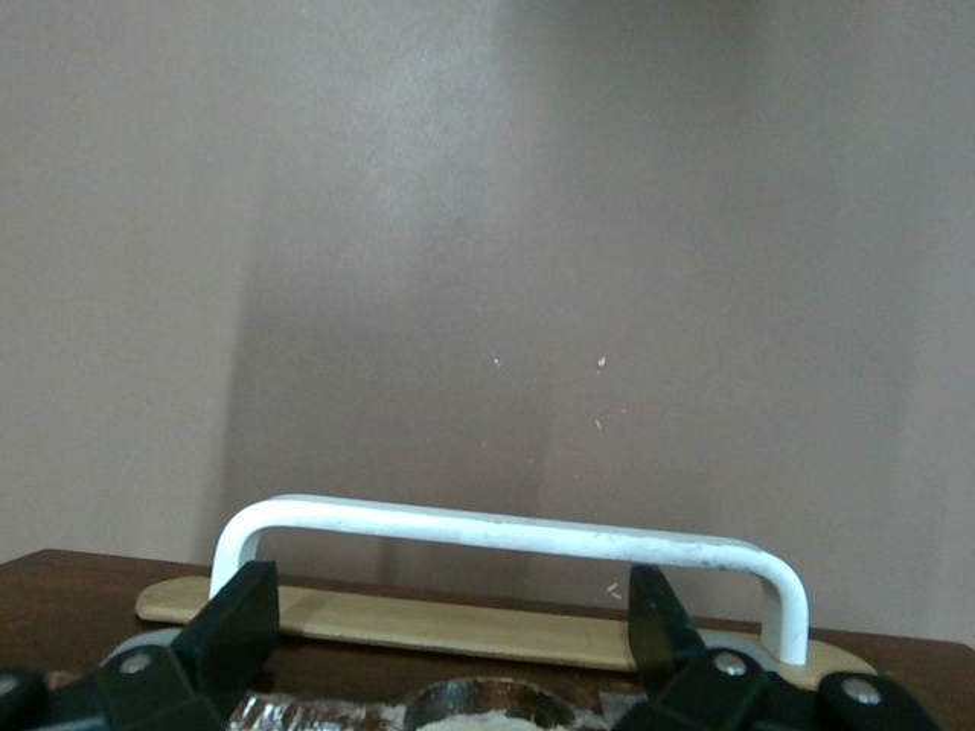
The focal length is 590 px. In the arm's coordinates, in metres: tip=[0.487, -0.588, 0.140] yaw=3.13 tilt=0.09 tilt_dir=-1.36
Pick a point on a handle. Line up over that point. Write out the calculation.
Handle: pixel (503, 530)
Spot straight below the gripper: (455, 595)
Gap right in the image ≈ 0.014 m
Gap up in the image ≈ 0.021 m
Image right, in the arm's axes = (cos(yaw), sin(yaw)) = (cos(3.13), sin(3.13)) = (-1.000, 0.012)
Image up, in the arm's axes = (-sin(yaw), cos(yaw)) = (-0.012, -1.000)
Move = gap right · image right + gap up · image up = 0.014 · (-1.000, 0.012) + 0.021 · (-0.012, -1.000) = (-0.014, -0.021) m
New position = tip + move = (0.487, -0.588) + (-0.014, -0.021) = (0.473, -0.609) m
Distance to move = √((-0.014)² + (-0.021)²) = 0.025 m
Lined up to begin with (within 0.02 m)? 0.025 ≥ 0.02, so no
